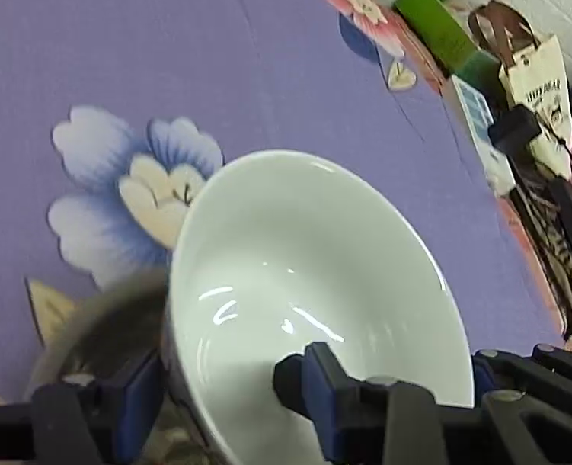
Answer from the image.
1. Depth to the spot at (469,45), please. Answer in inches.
32.6 inches
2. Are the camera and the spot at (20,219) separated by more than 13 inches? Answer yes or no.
no
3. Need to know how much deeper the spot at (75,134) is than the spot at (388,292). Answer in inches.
3.1 inches
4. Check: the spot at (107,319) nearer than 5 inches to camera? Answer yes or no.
no
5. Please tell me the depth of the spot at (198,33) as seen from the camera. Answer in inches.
14.9 inches
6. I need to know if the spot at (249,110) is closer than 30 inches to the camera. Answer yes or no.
yes
